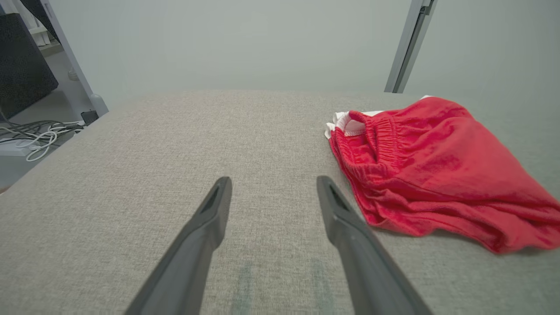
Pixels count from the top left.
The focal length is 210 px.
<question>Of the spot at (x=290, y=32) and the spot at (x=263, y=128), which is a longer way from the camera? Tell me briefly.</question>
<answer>The more distant is the spot at (x=290, y=32).</answer>
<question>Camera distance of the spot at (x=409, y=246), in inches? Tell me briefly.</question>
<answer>Depth: 6.1 in.</answer>
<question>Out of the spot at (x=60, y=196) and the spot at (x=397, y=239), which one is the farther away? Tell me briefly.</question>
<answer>The spot at (x=60, y=196), it's more distant.</answer>
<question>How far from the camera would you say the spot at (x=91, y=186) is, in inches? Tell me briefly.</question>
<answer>The camera is 8.1 in from the spot at (x=91, y=186).</answer>
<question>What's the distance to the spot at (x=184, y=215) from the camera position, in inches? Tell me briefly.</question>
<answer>Estimated at 7.0 in.</answer>
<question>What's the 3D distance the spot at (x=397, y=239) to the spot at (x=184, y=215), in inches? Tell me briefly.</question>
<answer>My estimate is 6.6 in.</answer>
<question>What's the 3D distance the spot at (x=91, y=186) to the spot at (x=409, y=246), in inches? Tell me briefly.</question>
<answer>11.3 in</answer>
